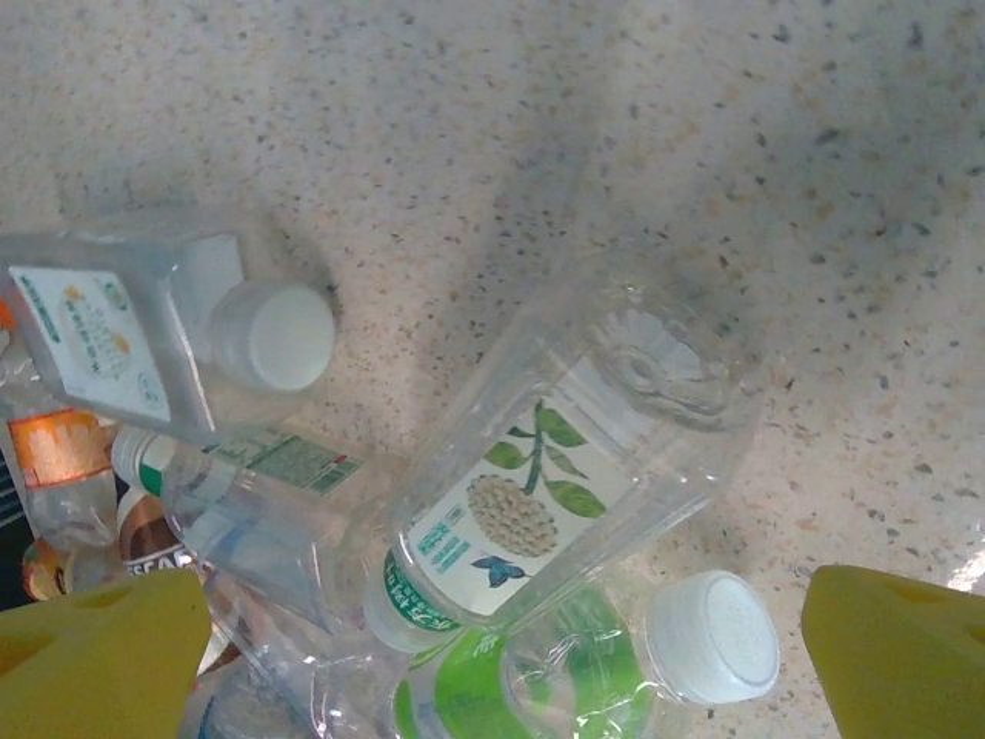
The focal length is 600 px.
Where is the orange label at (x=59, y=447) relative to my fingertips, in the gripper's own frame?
left 25.3 cm; down 11.6 cm; forward 22.0 cm
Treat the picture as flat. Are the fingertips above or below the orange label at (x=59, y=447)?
below
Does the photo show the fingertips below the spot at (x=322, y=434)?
yes
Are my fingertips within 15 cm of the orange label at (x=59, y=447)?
no
